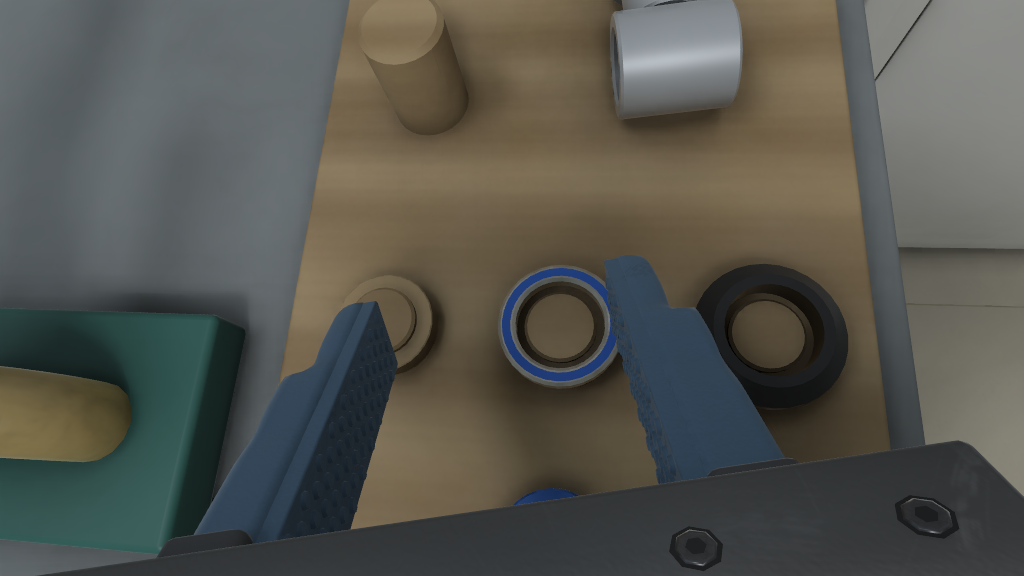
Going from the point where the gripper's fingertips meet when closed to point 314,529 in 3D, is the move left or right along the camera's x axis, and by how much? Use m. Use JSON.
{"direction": "left", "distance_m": 0.028}

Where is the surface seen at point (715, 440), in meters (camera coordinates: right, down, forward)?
(0.029, 0.021, 0.084)

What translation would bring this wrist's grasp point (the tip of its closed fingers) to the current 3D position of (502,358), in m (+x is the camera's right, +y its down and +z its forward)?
(0.001, 0.018, 0.056)

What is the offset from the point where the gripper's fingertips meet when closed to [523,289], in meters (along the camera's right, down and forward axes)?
(0.008, -0.006, 0.047)

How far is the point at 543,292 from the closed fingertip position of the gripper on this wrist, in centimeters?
5.5

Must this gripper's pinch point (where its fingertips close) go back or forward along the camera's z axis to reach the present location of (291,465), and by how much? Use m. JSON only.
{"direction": "back", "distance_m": 0.054}

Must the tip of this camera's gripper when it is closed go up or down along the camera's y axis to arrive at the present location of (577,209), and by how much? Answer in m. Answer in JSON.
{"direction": "up", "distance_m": 0.036}

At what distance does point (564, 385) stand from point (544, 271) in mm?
39

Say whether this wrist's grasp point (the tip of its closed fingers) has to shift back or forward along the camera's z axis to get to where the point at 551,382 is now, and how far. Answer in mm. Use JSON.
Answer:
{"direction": "forward", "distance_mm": 37}

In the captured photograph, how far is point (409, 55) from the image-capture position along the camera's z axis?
0.20 metres

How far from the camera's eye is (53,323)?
221 millimetres

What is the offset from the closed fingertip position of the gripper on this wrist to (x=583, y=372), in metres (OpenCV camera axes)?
(0.026, 0.020, 0.036)

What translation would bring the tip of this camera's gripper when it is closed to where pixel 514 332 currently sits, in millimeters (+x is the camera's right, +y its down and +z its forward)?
(5, 8, 44)

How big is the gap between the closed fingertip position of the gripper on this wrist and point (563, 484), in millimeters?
73

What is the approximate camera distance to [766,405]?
183 millimetres

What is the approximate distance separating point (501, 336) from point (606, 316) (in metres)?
0.04

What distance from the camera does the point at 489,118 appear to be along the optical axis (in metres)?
0.24

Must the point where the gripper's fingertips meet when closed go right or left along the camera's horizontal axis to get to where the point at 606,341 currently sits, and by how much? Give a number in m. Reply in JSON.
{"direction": "right", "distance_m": 0.034}

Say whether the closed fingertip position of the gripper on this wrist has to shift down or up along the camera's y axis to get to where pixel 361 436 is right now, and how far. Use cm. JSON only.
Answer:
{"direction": "down", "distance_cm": 2.4}

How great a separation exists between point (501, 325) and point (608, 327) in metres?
0.04
